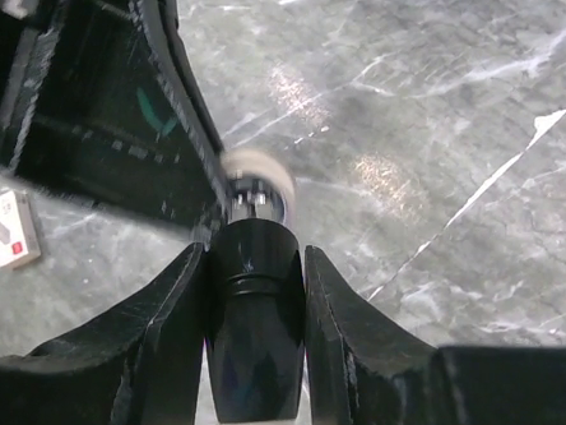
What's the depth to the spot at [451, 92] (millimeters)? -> Looks like 323 mm.
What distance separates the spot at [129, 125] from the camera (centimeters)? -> Looks like 16.3 cm.
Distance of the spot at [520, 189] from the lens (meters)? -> About 0.306 m.
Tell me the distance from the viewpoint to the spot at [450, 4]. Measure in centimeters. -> 32.9 cm.
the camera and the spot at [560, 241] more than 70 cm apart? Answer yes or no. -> No
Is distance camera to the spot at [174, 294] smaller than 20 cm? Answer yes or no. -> Yes
